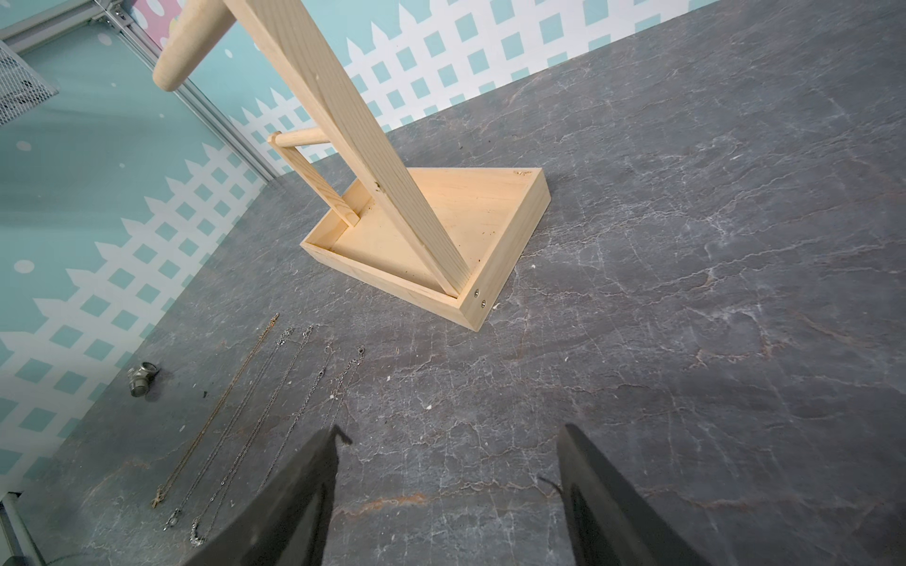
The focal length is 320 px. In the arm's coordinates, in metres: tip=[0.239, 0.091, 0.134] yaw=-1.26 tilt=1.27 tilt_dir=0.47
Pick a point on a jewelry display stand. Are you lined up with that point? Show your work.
Jewelry display stand: pixel (426, 232)
Going straight down, the gripper lands at: (549, 524)
Gap right in the picture: about -0.027 m
Gap up in the picture: about 0.136 m
Picture right, in the arm's axes = (cos(yaw), sin(yaw)) = (cos(-1.26), sin(-1.26)) = (0.306, -0.952)
Picture up, in the arm's axes = (-sin(yaw), cos(yaw)) = (0.952, 0.306)
Move = gap right * picture right + gap up * picture up = -0.027 * (0.306, -0.952) + 0.136 * (0.952, 0.306) = (0.121, 0.067) m
Goal = tip + move = (0.239, 0.091) + (0.121, 0.067) = (0.360, 0.158) m
Length of the move = sqrt(0.121^2 + 0.067^2) = 0.138 m
Lined up (within 0.02 m)? 0.138 >= 0.02, so no
